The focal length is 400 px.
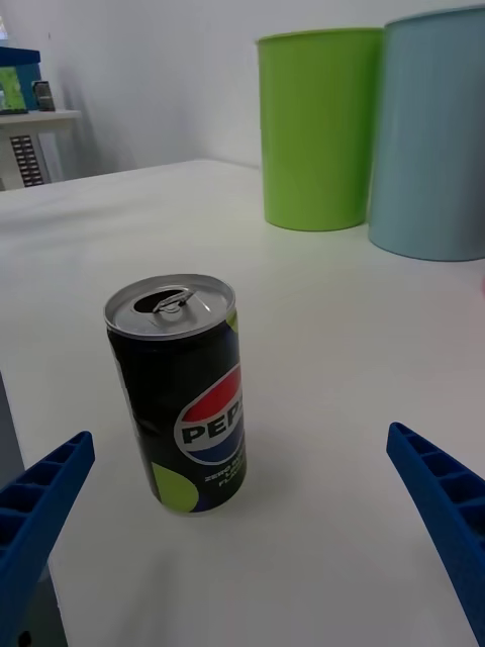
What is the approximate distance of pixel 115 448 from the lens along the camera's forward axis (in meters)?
0.228

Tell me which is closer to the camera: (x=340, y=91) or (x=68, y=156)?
(x=340, y=91)

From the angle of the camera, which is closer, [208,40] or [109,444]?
[109,444]

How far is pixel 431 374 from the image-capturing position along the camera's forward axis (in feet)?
0.887

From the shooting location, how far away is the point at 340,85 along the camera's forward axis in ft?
1.459

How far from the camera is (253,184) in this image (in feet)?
2.612

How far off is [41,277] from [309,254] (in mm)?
308

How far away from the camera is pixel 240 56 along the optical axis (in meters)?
0.844

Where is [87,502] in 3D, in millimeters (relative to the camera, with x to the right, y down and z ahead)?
(-76, 89, 198)

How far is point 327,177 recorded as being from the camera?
0.500 m

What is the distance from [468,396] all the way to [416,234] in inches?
9.32

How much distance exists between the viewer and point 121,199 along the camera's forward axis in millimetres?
737

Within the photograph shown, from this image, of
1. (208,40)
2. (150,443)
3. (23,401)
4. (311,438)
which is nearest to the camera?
(150,443)

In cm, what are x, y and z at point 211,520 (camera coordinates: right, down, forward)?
(-1.3, 9.2, 18.7)

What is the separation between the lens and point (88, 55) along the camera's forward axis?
1556mm

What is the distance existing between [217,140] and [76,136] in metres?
1.404

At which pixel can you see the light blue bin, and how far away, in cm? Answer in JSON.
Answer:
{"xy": [431, 130], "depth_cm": 37.6}

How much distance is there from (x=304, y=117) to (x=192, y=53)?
2.315 ft
